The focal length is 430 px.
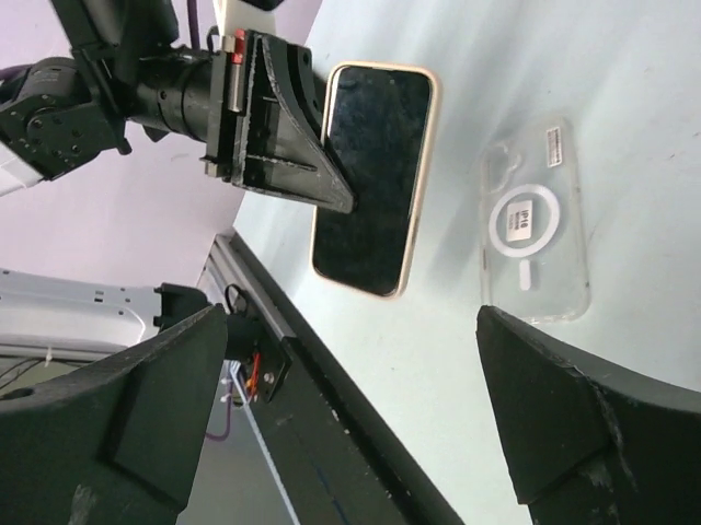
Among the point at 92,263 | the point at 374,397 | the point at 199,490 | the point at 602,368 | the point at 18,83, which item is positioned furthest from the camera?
the point at 92,263

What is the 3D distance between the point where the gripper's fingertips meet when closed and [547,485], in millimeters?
77

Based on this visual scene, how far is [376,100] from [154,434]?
0.228m

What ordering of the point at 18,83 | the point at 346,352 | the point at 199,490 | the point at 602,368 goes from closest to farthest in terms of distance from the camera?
1. the point at 602,368
2. the point at 18,83
3. the point at 346,352
4. the point at 199,490

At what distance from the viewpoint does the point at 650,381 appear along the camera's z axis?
0.277 feet

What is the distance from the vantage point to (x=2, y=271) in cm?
43.1

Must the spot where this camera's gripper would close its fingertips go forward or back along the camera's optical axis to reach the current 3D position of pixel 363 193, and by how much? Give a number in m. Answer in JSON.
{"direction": "forward", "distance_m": 0.136}

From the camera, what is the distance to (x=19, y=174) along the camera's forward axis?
1.023 ft

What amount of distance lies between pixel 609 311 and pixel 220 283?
64.9cm

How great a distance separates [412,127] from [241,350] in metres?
0.416

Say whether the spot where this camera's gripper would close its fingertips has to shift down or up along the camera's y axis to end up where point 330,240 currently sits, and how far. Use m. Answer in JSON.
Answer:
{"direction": "up", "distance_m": 0.035}

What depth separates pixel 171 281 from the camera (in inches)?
33.21

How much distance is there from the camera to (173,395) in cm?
10.5

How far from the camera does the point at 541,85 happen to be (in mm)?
338

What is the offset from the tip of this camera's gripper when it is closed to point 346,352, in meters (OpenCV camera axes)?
(-0.008, 0.076, 0.306)

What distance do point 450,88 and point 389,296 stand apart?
9.54 inches

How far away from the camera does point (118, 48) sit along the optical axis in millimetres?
281

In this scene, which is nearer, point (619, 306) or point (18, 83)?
point (619, 306)

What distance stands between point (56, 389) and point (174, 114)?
27.3 centimetres

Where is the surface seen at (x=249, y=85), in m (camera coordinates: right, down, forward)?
(-0.068, -0.115, 0.273)

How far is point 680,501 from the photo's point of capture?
0.199ft

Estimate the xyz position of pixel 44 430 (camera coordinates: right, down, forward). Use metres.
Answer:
(-0.046, 0.024, 0.062)

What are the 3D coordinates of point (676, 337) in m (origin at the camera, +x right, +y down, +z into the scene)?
(0.177, 0.040, 0.233)

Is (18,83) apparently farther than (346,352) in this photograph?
No

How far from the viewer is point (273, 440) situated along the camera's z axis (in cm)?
52.2
